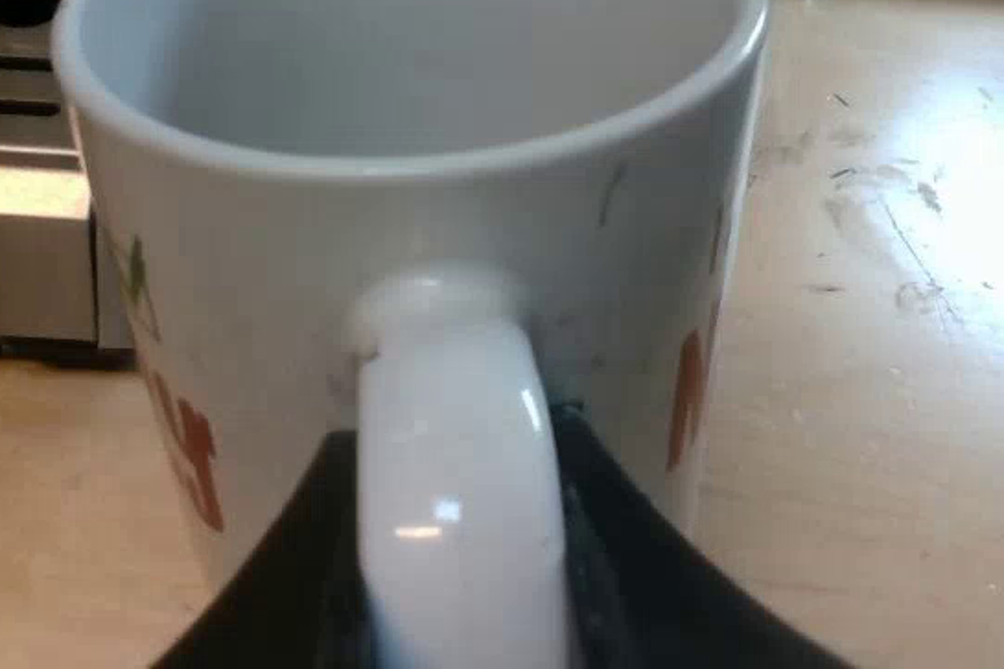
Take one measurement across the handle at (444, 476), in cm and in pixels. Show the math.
True size ~ 1.6 cm
Edge pixels: (355, 487), (556, 463)
Size in the image = sqrt((556 - 355)**2 + (487 - 463)**2) = 202 px
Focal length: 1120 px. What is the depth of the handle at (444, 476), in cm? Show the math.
Distance from the camera = focal length * true size / size in the image = 1120 * 1.6 / 202 = 8.9 cm
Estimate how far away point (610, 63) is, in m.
0.158
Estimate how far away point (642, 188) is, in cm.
11.4
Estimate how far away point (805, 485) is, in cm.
27.8
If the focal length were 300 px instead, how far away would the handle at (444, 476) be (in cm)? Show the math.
Distance from the camera = focal length * true size / size in the image = 300 * 1.6 / 202 = 2.4 cm
